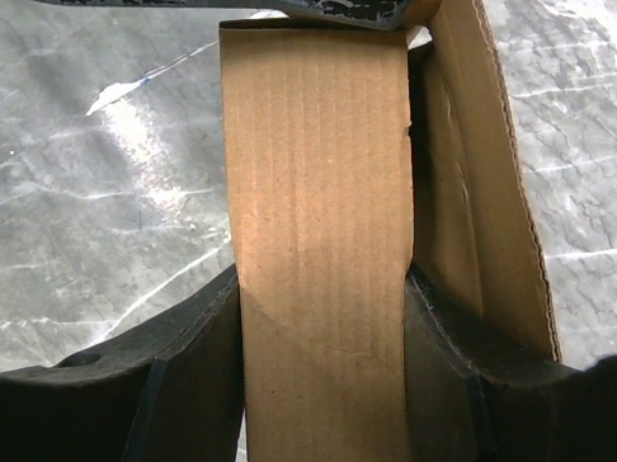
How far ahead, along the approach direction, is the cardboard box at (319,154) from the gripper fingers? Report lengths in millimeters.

7 mm.

